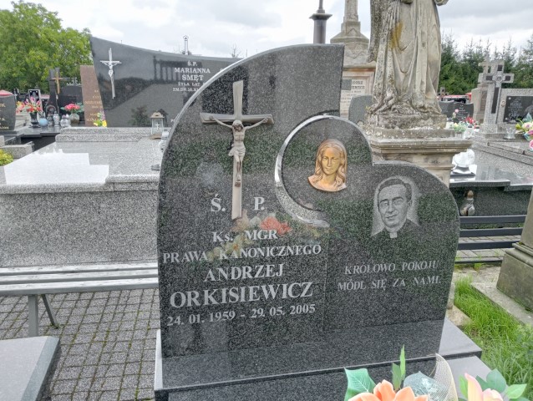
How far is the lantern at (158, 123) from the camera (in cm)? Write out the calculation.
Edge pixels: (157, 111), (157, 138)
Actual span ≈ 32.5 cm
Span in pixels = 138 − 111 = 27 px
Focal length ≈ 430 px
Distance = focal length × actual span / span in pixels = 430 × 32.5 / 27 = 517.6 cm
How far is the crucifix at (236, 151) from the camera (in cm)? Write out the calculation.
Edge pixels: (242, 80), (232, 219)
Actual span ≈ 38.6 cm
Span in pixels = √((242 − 232)² + (219 − 80)²) = 139 px
Distance = focal length × actual span / span in pixels = 430 × 38.6 / 139 = 119.4 cm
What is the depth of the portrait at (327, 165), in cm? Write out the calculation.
Edge pixels: (327, 138), (327, 192)
Actual span ≈ 16.5 cm
Span in pixels = 192 − 138 = 54 px
Distance = focal length × actual span / span in pixels = 430 × 16.5 / 54 = 131.4 cm
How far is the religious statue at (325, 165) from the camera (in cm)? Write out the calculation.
Edge pixels: (328, 138), (328, 191)
Actual span ≈ 16.4 cm
Span in pixels = 191 − 138 = 53 px
Distance = focal length × actual span / span in pixels = 430 × 16.4 / 53 = 133.1 cm
